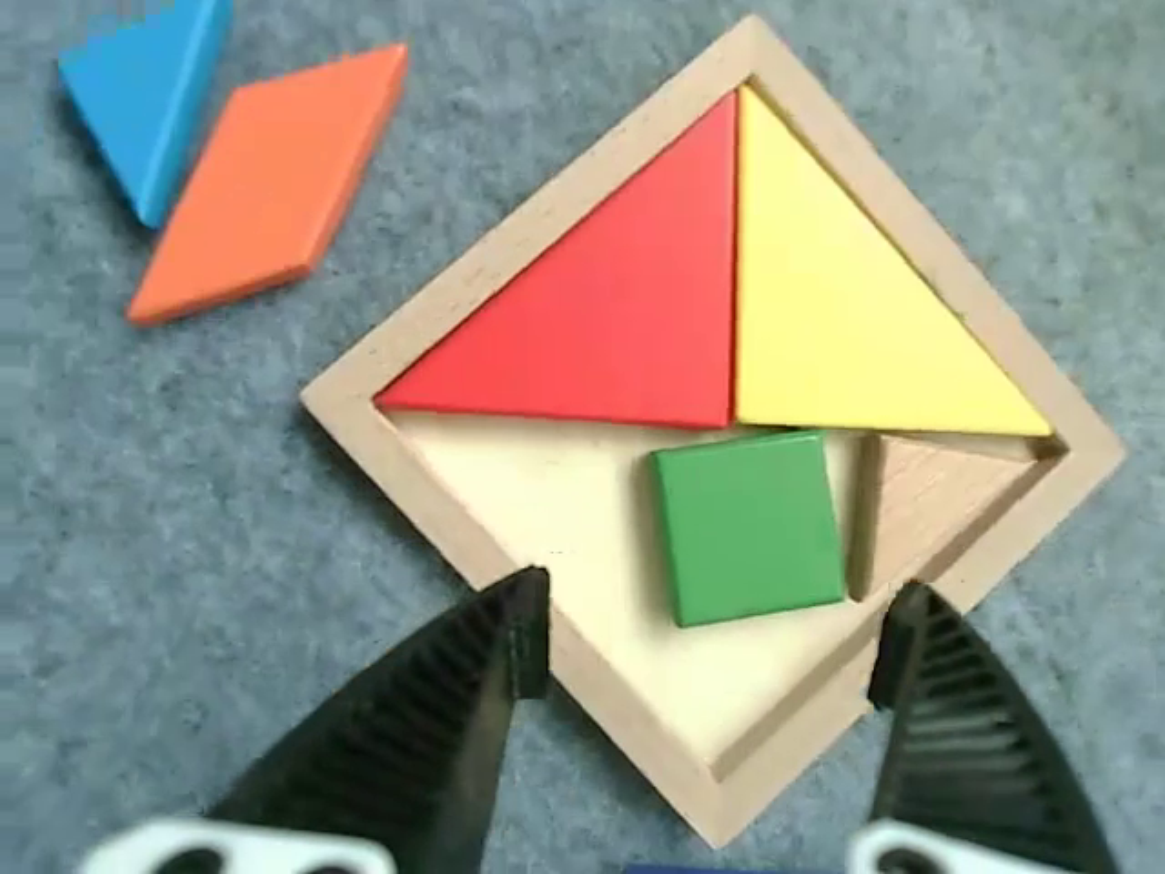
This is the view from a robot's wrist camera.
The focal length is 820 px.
will need to grip the green square, how wide is it
Answer in centimetres. Reply in plain English.
Answer: Around 3.5 centimetres across.
What is the depth value of the yellow triangle at column 836, row 321? Answer in centimetres. Reply in plain English.
Answer: The depth is 16.7 centimetres.
If you measured straight from the small pale-brown triangle at column 929, row 503 to the red triangle at column 610, row 301 with a ruler, what would you get? Answer in centimetres. Reply in plain English.
Answer: About 7.8 centimetres apart.
For this image, determine the depth of the red triangle at column 610, row 301. Answer in centimetres. Reply in plain English.
Answer: Its depth is about 16.1 centimetres.
